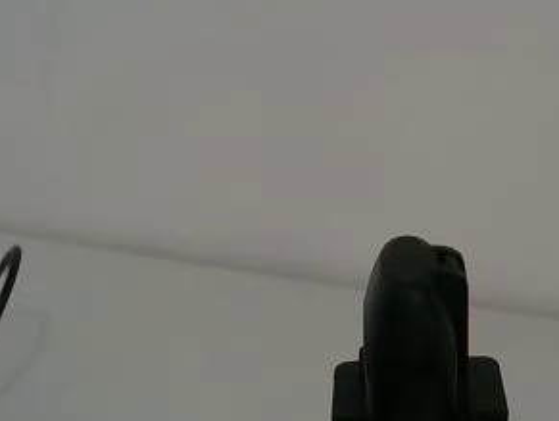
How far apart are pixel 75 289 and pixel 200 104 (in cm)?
14.4

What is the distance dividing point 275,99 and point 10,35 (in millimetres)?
201

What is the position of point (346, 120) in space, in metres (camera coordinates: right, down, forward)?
(0.044, -0.057, 0.482)

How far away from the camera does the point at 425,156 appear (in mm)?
471

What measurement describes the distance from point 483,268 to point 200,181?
20.6 centimetres

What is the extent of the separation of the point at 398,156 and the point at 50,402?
245 mm

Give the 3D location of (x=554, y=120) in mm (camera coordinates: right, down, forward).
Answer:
(161, -53, 428)

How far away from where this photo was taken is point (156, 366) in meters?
0.420

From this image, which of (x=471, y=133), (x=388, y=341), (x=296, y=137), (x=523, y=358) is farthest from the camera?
(x=296, y=137)

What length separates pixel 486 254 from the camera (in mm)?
482

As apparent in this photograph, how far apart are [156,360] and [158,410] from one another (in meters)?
0.043

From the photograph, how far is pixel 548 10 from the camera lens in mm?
404

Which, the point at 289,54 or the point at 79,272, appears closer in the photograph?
the point at 289,54

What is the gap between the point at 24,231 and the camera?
632 mm

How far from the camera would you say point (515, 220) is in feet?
1.523

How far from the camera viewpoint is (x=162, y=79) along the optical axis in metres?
0.525

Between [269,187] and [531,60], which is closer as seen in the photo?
[531,60]

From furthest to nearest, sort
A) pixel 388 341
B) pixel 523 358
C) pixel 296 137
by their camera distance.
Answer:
pixel 296 137 → pixel 523 358 → pixel 388 341

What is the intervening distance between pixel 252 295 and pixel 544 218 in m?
0.190

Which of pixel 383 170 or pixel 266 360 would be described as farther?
pixel 383 170

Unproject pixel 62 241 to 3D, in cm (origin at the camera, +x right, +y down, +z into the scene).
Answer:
(-16.7, 2.4, 61.8)

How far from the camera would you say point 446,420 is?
149 mm

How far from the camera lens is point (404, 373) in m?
0.147
